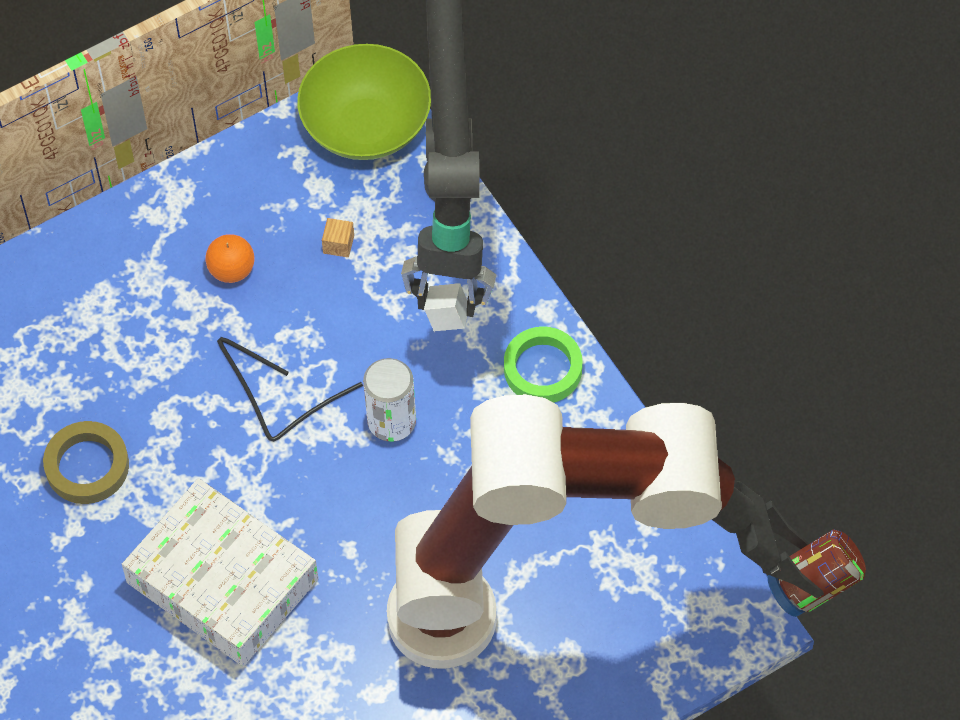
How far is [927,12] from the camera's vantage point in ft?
17.965

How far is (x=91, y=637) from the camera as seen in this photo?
4.012 meters

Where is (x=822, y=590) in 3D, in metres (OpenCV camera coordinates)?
(0.433, 0.291, 3.894)

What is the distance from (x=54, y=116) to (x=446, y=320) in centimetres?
71.0

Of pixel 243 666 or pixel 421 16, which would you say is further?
pixel 421 16

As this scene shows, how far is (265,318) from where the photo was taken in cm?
423.4

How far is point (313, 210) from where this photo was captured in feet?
14.155

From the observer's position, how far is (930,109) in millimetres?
5379

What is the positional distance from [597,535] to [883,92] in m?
1.599

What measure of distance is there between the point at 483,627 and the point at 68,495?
23.09 inches

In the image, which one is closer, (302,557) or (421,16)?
(302,557)

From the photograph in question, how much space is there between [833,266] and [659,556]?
1.301m

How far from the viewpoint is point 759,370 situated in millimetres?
5139

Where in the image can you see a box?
[220, 571]

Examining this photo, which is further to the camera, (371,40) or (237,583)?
(371,40)

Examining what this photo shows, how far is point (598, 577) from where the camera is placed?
4.041 metres

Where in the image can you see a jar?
[824,569]

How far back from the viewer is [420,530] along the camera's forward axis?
385.4cm

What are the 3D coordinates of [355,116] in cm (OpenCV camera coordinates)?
(-17.7, -34.6, 438.3)
